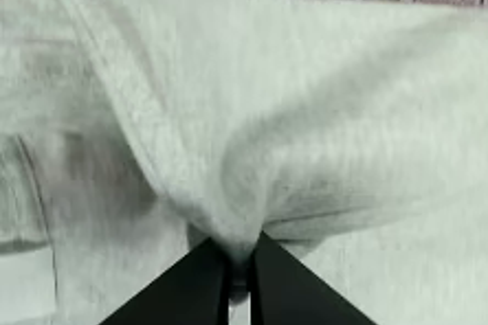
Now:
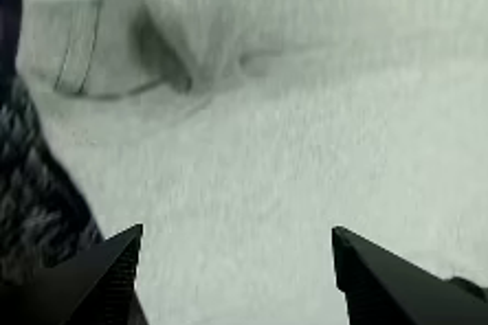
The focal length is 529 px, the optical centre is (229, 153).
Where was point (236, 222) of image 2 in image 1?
out of view
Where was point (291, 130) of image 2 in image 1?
out of view
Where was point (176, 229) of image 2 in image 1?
out of view
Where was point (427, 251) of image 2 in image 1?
out of view
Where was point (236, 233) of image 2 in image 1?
out of view
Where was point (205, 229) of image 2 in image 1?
out of view
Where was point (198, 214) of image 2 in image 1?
out of view
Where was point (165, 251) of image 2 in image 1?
out of view
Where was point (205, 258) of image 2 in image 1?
out of view
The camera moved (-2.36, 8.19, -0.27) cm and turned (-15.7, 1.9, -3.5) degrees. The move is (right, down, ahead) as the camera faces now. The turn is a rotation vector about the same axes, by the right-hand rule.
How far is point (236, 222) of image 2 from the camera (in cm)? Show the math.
Same point in image 1: out of view, so can't triangulate
Depth: about 33.6 cm
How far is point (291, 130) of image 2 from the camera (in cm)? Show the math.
Same point in image 1: out of view, so can't triangulate
Depth: about 31.9 cm
